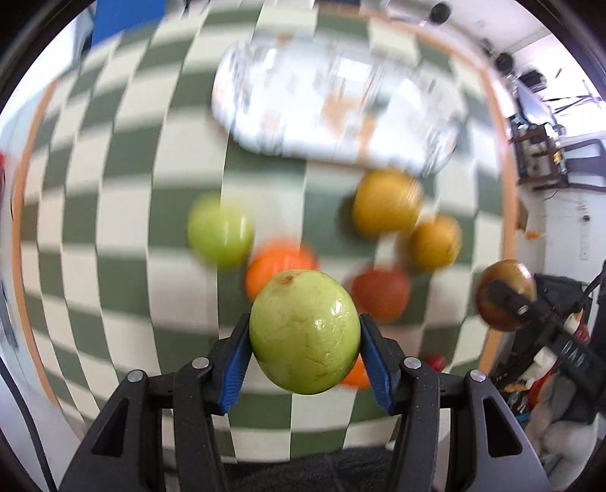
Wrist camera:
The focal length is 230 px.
Q: If the photo were rotated 90 degrees clockwise, would the brownish fruit at (379, 293) appear above or below the orange at (280, 255)?
A: below
Q: If the arm swaps the places of the brownish fruit at (379, 293) and the orange at (280, 255), which way does the orange at (280, 255) travel in the image, right or left?
A: right
